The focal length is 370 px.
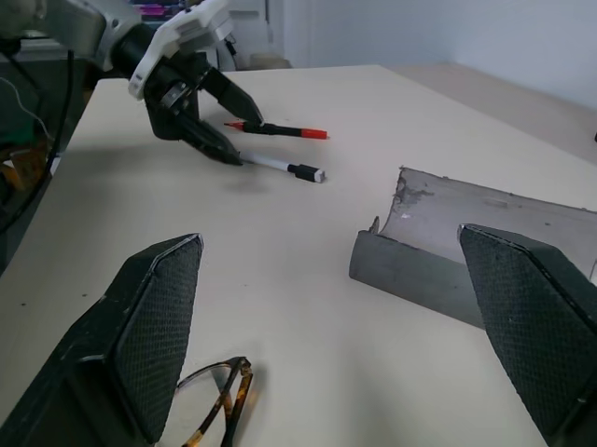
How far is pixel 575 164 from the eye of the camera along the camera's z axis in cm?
43.7

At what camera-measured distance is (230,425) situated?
17.5cm

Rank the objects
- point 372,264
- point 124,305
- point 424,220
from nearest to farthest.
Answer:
1. point 124,305
2. point 372,264
3. point 424,220

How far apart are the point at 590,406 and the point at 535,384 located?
0.012 meters

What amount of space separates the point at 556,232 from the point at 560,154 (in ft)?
0.796

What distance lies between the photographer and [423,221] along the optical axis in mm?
313

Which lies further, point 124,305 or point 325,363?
point 325,363

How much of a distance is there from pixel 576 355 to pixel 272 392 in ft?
0.529

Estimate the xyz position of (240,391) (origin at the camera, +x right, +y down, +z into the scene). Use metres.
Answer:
(-0.027, 0.087, 0.188)

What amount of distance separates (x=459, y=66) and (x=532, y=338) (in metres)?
0.942

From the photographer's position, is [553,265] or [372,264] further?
[372,264]

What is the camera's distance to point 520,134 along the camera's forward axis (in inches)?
20.14

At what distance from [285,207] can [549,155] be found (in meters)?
0.357

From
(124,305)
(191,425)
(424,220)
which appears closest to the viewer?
(124,305)

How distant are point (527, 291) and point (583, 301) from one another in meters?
0.011

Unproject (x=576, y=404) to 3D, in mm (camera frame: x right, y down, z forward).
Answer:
(48, 30, 61)

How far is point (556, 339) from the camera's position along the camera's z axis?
0.213ft

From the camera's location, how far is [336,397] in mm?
193

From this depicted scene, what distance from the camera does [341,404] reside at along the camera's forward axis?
0.189m

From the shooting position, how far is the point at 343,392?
0.195m

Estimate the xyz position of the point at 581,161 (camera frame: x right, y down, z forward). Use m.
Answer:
(0.354, -0.076, 0.442)

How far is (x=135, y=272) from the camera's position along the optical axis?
7.1cm

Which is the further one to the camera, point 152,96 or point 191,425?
point 152,96
